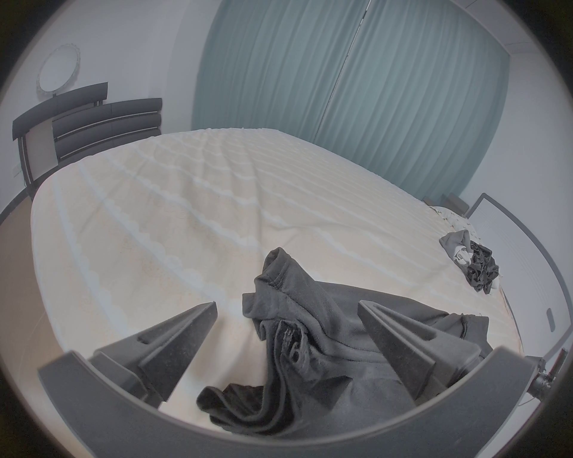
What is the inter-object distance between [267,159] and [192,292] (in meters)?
0.447

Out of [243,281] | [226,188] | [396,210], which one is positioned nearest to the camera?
[243,281]

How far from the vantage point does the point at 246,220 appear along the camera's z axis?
8.66 inches

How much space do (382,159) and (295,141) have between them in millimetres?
932

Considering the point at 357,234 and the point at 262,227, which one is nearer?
the point at 262,227

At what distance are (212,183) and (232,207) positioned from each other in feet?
0.278

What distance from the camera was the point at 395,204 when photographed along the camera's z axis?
23.49 inches

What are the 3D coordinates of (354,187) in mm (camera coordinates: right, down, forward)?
(260, -159, 541)

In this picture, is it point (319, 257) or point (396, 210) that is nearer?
point (319, 257)

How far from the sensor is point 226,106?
1.418 metres

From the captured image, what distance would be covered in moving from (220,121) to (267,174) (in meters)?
1.828

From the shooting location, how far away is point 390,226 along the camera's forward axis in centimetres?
38.4

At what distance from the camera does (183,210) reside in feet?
0.633

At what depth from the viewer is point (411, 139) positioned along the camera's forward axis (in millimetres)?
1053

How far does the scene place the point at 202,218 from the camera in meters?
0.196

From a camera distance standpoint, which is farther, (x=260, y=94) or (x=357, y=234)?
(x=260, y=94)

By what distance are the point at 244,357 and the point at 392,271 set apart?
0.266 m

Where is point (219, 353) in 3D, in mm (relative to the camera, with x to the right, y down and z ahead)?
(-51, 96, 94)

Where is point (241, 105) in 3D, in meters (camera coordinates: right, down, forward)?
(-0.480, -1.361, 1.380)

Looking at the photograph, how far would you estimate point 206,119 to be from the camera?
1.580 meters

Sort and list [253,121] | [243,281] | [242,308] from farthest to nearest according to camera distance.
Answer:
[253,121] > [243,281] > [242,308]

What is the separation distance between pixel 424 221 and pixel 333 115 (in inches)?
47.72

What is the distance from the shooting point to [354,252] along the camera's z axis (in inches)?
9.63
